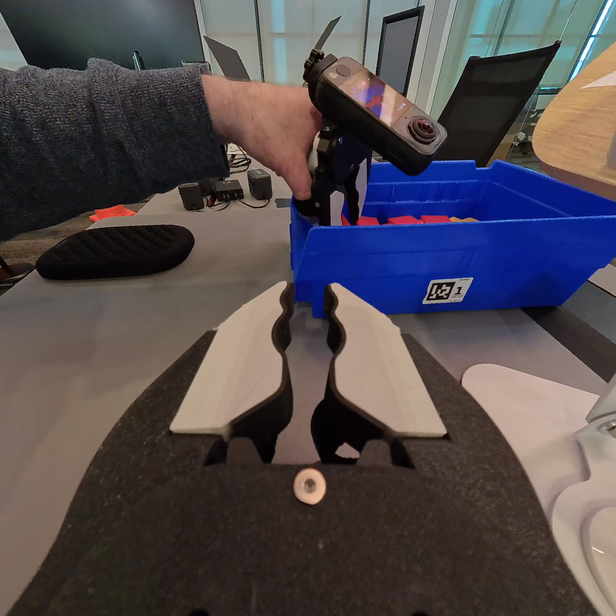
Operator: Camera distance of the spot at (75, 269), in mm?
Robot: approx. 320 mm
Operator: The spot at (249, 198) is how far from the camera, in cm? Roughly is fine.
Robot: approx. 71 cm
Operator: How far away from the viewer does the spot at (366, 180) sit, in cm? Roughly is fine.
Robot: approx. 32 cm
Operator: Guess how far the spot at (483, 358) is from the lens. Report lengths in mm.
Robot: approx. 227 mm
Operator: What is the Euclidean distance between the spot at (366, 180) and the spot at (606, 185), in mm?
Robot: approx. 255 mm
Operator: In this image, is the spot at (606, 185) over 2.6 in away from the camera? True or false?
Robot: true
